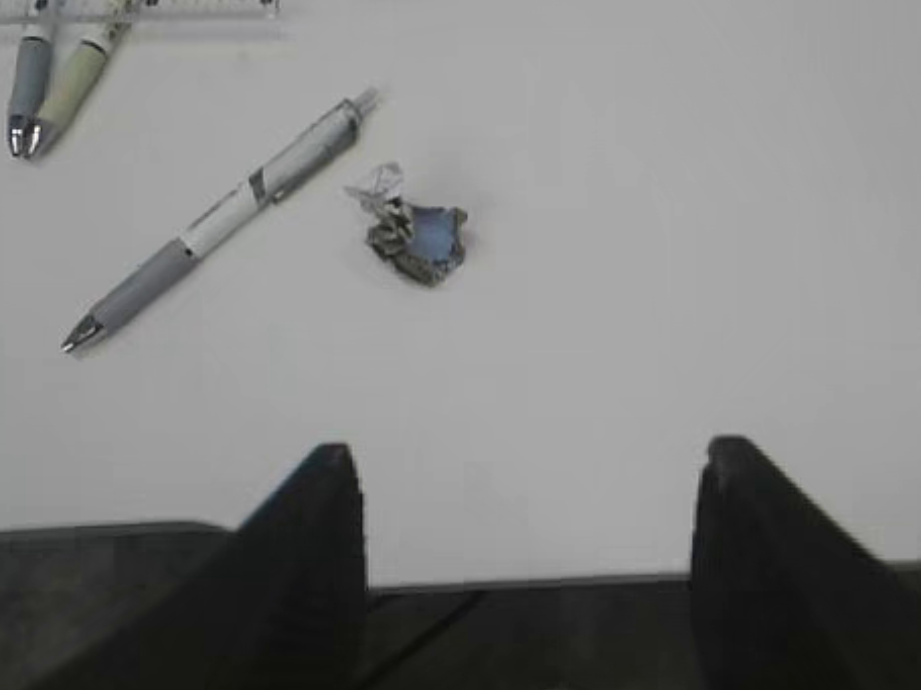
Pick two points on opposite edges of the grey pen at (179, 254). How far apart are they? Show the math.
Physical size ≈ 14.8 cm
Edges: (63, 347), (377, 98)
Apparent size = √((377 − 63)² + (347 − 98)²) = 401 px
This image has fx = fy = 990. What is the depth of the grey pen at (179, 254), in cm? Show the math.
Depth = focal length × physical size / apparent size = 990 × 14.8 / 401 = 36.5 cm
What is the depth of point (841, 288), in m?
0.34
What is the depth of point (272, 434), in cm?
34.2
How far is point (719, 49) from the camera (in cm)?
39.4
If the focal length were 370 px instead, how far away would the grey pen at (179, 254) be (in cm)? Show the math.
Depth = focal length × physical size / apparent size = 370 × 14.8 / 401 = 13.7 cm
